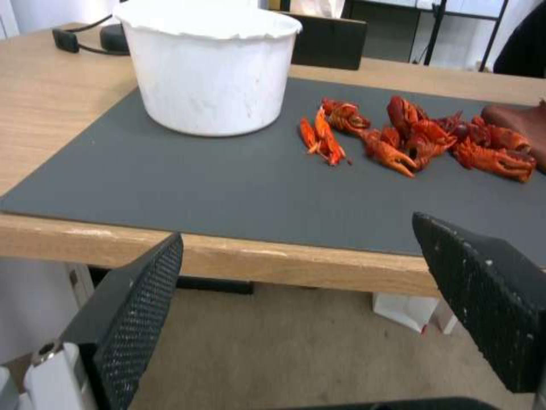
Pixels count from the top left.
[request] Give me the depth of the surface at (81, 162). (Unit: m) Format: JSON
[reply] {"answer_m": 0.277}
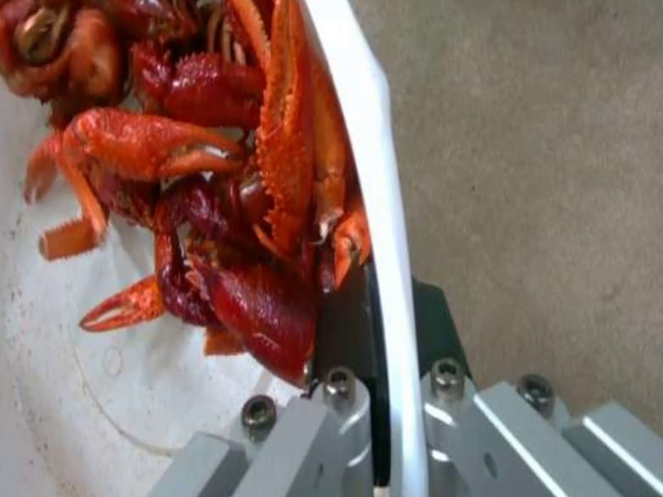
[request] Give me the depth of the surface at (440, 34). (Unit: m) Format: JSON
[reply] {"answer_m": 0.716}
